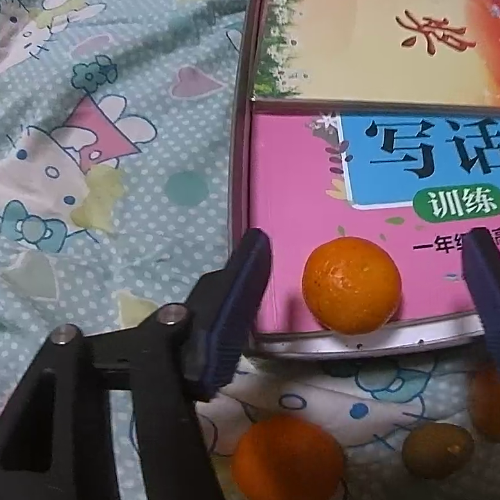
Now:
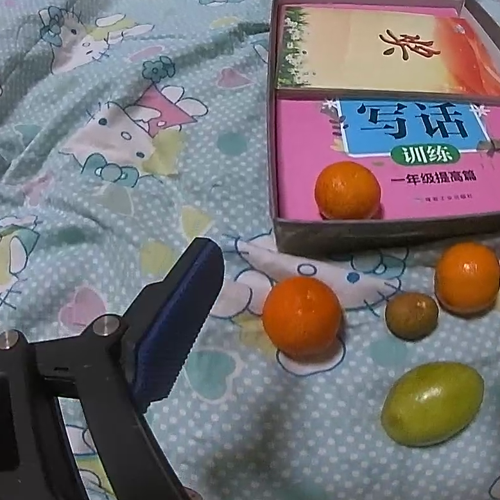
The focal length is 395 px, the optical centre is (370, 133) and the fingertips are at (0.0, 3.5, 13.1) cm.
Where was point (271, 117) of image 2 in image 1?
[243, 143]
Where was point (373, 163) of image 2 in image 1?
[389, 220]
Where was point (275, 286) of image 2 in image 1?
[249, 425]
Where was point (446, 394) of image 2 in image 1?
out of view
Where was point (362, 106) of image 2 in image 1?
[372, 125]
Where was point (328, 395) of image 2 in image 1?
out of view
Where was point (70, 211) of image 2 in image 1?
out of view
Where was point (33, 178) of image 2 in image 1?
out of view
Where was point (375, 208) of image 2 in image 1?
[392, 310]
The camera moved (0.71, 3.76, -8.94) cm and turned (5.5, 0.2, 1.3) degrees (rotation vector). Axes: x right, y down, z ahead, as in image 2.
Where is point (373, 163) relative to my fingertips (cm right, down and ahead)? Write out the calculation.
In image 1: (389, 220)
Lens distortion: small
Corrected for the turn = (389, 220) rotated by (-5.5, -0.2, -1.3) degrees = (391, 260)
Parallax in y = 260 - 163 = 97 px
Pixels from centre = 260 - 133 = 127 px
Depth = (focal length * move down - pixels from centre * move ahead) / parallax = (395 * 3.76 - 127 * (-8.94)) / 97 = (1485.2 - (-1135.38)) / 97 = 2620.58 / 97 = 27.0 cm
Right of the camera = (x - centre x) * depth / focal length = (373 - 370) * 27.0 / 395 = 0.2 cm
Down from the camera = (y - centre y) * depth / focal length = (163 - 133) * 27.0 / 395 = 2.1 cm
From the fingertips = (right, down, depth) - fingertips = (0.2, 2.1, 27.0) - (0.0, 3.5, 13.1) = (0.2, -1.4, 13.9) cm
Would the fingertips close on that exact spot? no
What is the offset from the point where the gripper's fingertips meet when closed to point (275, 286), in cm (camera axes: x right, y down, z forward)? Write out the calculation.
In image 1: (249, 425)
Lens distortion: too large to triangulate
Depth by eye ~ 17.6 cm
Right of the camera ~ -4.6 cm
Down from the camera ~ 7.4 cm
From the fingertips = (right, down, depth) - fingertips = (-4.6, 7.4, 17.6) - (0.0, 3.5, 13.1) = (-4.6, 3.9, 4.5) cm
Would the fingertips close on that exact spot? no
